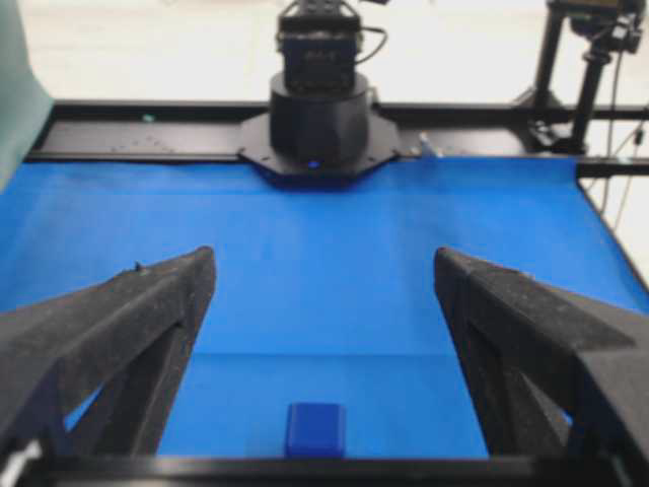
(1) Ranking the spot at (x=224, y=380) and the spot at (x=35, y=337) by distance from the camera, which comes out farther? Use a full sentence.
Solution: As for the spot at (x=224, y=380) and the spot at (x=35, y=337), the farther away is the spot at (x=224, y=380).
(2) Of the spot at (x=634, y=222) and the spot at (x=130, y=353), which lies nearer to the camera? Use a full sentence.
Solution: Weighing the spot at (x=634, y=222) against the spot at (x=130, y=353) for camera distance, the nearer is the spot at (x=130, y=353).
(3) which of the spot at (x=489, y=254) and the spot at (x=610, y=451) does the camera see from farther away
Use a full sentence.
Solution: Comparing the spot at (x=489, y=254) with the spot at (x=610, y=451), the object at greater depth is the spot at (x=489, y=254).
(4) What distance is the spot at (x=592, y=215) from the camera at? Use a full sentence.
Solution: Looking through the camera, the spot at (x=592, y=215) is about 71 centimeters away.
(5) The spot at (x=130, y=353) from the spot at (x=224, y=380), distance? Use a full sentence.
Solution: distance from the spot at (x=130, y=353) to the spot at (x=224, y=380) is roughly 41 centimeters
